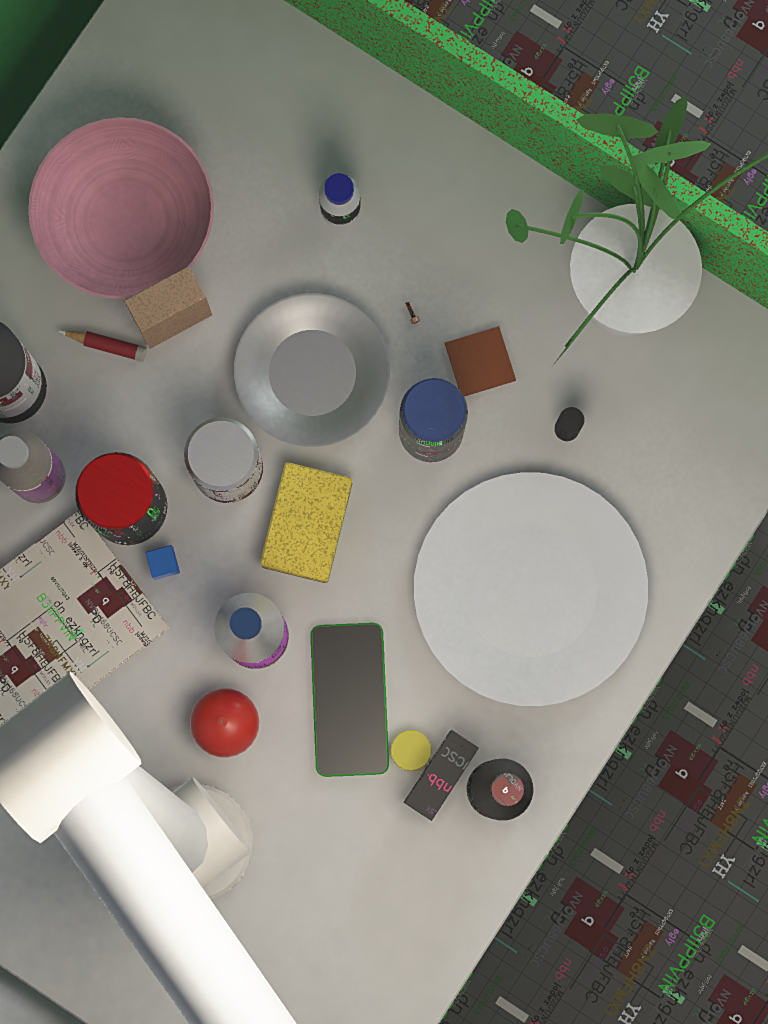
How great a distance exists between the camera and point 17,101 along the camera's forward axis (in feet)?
8.732

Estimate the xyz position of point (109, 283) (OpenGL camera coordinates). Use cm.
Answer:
(-28.6, 23.8, -246.9)

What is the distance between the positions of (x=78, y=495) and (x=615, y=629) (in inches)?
22.31

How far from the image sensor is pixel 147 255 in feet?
8.179

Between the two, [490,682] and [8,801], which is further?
[490,682]

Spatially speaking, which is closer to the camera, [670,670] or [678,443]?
[678,443]

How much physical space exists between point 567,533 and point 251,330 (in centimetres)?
39.1

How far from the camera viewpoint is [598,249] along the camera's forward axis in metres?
2.322

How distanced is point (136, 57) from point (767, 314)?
0.723 metres

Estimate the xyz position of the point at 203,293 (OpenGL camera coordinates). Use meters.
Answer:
(-0.183, 0.221, -2.397)

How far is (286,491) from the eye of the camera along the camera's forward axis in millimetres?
2438

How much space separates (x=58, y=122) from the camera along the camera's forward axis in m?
2.514

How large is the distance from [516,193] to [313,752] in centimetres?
62.6

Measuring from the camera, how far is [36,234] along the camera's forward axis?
2443 mm

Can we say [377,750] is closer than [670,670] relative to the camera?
Yes

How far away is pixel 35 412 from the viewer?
247.5 centimetres

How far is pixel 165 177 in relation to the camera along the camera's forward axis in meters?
2.495
